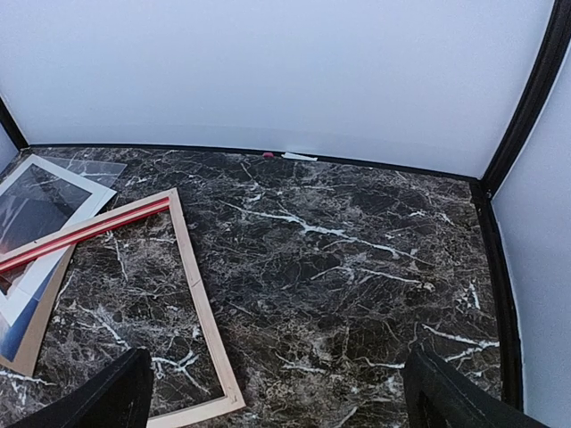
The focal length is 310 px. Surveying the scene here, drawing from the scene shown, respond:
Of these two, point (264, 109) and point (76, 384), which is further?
point (264, 109)

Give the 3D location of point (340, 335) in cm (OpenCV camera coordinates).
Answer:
(7.4, 14.1, 33.4)

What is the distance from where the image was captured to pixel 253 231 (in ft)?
1.429

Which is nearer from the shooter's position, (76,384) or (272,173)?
(76,384)

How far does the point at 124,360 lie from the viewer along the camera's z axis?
0.081 m

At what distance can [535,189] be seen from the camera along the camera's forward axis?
0.363 metres

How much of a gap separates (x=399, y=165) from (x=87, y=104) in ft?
2.146

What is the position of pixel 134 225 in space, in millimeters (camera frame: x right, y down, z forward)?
(-229, 17, 454)

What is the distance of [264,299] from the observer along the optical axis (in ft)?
1.212

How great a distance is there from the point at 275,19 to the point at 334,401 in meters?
0.494

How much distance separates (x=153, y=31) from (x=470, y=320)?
63.6 cm

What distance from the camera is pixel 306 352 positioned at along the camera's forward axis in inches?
12.77

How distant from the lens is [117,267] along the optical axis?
1.329 feet

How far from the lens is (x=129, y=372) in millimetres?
80

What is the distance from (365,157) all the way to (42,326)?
606 mm

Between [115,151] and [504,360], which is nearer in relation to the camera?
[504,360]

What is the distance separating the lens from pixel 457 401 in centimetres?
6.1

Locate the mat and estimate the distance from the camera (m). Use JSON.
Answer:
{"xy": [27, 285], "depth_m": 0.378}
